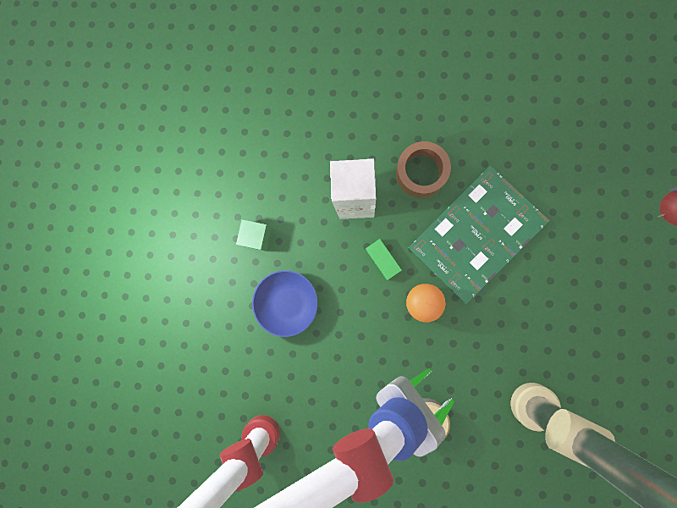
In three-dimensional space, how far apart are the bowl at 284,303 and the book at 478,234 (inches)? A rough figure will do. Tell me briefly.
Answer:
Looks like 17 inches.
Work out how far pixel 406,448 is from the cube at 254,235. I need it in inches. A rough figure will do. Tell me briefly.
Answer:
Close to 20 inches.
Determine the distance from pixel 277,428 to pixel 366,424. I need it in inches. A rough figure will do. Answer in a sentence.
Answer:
The distance is about 7 inches.
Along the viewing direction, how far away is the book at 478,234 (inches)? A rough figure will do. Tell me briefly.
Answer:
34 inches, roughly.
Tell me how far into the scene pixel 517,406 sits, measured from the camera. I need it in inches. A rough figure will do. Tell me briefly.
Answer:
Close to 32 inches.
